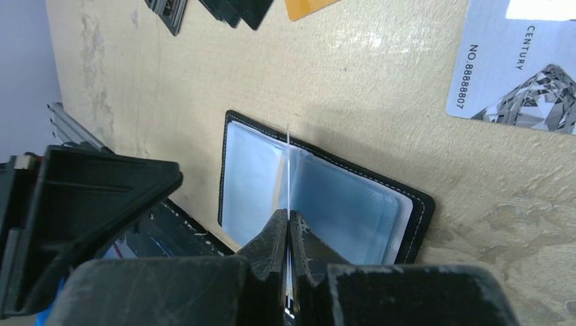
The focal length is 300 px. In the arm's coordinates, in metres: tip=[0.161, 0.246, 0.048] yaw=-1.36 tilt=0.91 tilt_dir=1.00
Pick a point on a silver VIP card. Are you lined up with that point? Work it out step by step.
Silver VIP card: pixel (513, 87)
Spot straight below the gripper: (329, 202)
Offset right in the picture: about 0.080 m
Offset up in the picture: about 0.063 m
Picture right, in the arm's axes = (cos(yaw), sin(yaw)) = (cos(-1.36), sin(-1.36)) = (0.209, -0.978)
Picture up, in the arm's axes = (-sin(yaw), cos(yaw)) = (0.978, 0.209)
Move = offset right * picture right + offset up * picture up = 0.080 * (0.209, -0.978) + 0.063 * (0.978, 0.209) = (0.078, -0.065) m
Goal = tip + move = (0.161, 0.246) + (0.078, -0.065) = (0.239, 0.181) m
Length of the move = sqrt(0.078^2 + (-0.065)^2) = 0.102 m
Lined up (within 0.02 m)? 0.102 >= 0.02, so no
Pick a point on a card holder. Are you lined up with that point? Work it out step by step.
Card holder: pixel (367, 213)
Spot straight below the gripper: (329, 202)
Offset right in the picture: about 0.023 m
Offset up in the picture: about -0.002 m
Picture right, in the arm's axes = (cos(yaw), sin(yaw)) = (cos(-1.36), sin(-1.36)) = (0.209, -0.978)
Picture up, in the arm's axes = (-sin(yaw), cos(yaw)) = (0.978, 0.209)
Move = offset right * picture right + offset up * picture up = 0.023 * (0.209, -0.978) + (-0.002) * (0.978, 0.209) = (0.003, -0.023) m
Goal = tip + move = (0.161, 0.246) + (0.003, -0.023) = (0.164, 0.223) m
Length of the move = sqrt(0.003^2 + (-0.023)^2) = 0.023 m
Lined up (within 0.02 m)? 0.023 >= 0.02, so no
